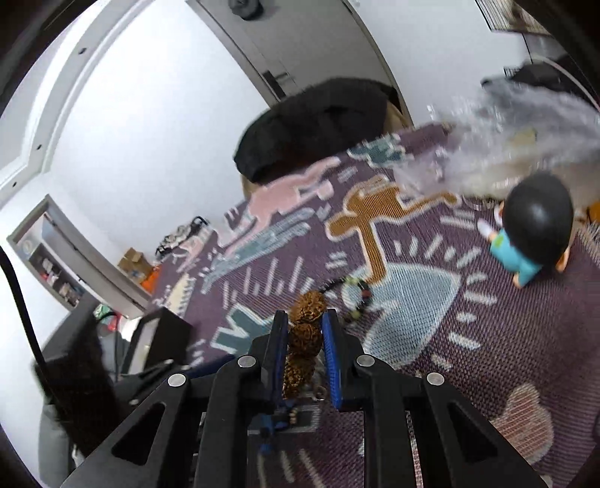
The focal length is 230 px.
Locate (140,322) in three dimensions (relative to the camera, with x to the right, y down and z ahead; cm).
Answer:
(-29.1, 11.4, 32.7)

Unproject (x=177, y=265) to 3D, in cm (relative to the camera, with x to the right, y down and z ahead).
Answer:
(-33.8, 2.0, 55.3)

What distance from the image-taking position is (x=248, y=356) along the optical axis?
3.14 inches

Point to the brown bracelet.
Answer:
[305, 330]

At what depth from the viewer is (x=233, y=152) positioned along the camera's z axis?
5.113ft

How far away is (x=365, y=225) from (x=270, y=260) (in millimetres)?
143

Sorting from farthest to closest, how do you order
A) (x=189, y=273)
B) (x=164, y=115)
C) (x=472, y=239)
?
1. (x=164, y=115)
2. (x=189, y=273)
3. (x=472, y=239)

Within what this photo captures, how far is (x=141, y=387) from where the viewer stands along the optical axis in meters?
0.145

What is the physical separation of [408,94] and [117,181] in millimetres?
2509

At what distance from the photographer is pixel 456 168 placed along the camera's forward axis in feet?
0.508

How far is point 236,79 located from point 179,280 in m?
1.459

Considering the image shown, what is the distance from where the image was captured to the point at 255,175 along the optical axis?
602mm

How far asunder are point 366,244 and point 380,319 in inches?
3.76

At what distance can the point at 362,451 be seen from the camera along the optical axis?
117 mm

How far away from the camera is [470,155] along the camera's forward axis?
147mm

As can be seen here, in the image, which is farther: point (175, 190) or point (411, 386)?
point (175, 190)

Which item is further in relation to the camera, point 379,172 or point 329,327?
point 379,172

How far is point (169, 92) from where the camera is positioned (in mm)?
1155
